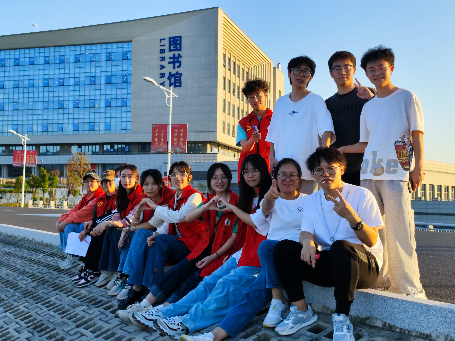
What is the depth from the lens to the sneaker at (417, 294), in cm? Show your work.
Opposite edges: (405, 295), (422, 288)
Actual size across the line of sight: about 11.8 cm
Apparent size = sqrt((422 - 405)^2 + (295 - 288)^2) = 18 px
Focal length: about 300 px
Depth = focal length * actual size / apparent size = 300 * 11.8 / 18 = 196.7 cm
